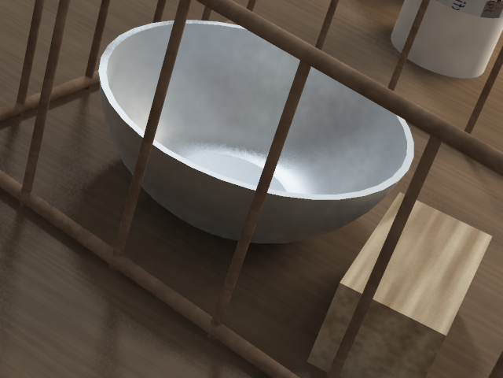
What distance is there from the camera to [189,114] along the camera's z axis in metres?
0.50

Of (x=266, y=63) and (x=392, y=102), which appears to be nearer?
(x=392, y=102)

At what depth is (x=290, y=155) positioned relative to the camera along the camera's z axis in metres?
0.50

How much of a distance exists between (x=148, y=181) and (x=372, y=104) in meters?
0.12

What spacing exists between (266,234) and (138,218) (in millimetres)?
58

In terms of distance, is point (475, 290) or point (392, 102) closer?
point (392, 102)

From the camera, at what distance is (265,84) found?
20.12 inches

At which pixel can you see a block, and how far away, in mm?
(403, 296), 387 mm

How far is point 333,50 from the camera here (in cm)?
62.9

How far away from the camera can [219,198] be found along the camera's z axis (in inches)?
15.88

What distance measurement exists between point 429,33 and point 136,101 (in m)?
0.23

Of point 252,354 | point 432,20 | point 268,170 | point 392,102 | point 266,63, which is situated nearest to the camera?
point 392,102

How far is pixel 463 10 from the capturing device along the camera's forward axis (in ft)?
2.04

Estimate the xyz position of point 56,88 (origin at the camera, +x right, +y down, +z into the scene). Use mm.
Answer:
(-88, -45, 499)

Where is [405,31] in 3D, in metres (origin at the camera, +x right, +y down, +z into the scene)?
(0.090, -0.092, 0.648)

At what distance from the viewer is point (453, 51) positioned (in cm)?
63.6

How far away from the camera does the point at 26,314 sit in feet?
1.26

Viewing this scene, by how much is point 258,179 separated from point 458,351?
0.12 m
